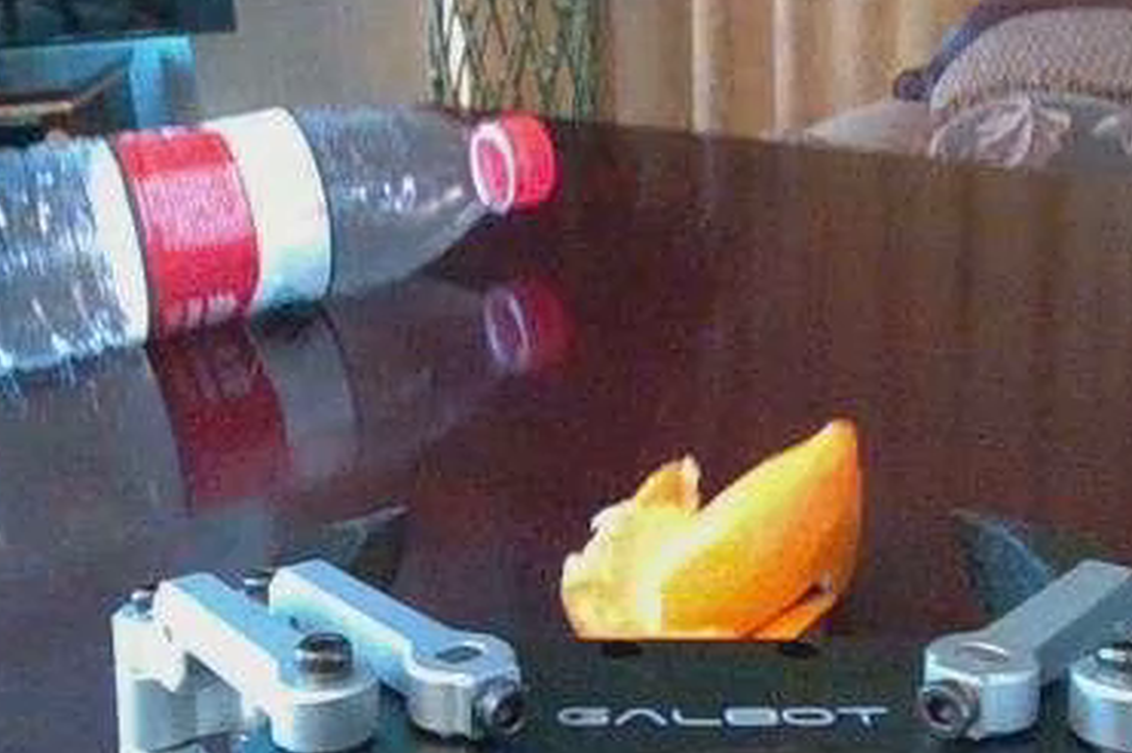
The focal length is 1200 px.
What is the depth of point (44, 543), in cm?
25.9
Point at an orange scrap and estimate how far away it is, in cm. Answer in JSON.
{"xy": [726, 549], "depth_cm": 19.4}
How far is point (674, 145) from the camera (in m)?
0.583
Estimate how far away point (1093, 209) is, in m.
0.427
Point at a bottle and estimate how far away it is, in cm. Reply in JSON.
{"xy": [182, 231], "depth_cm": 33.8}
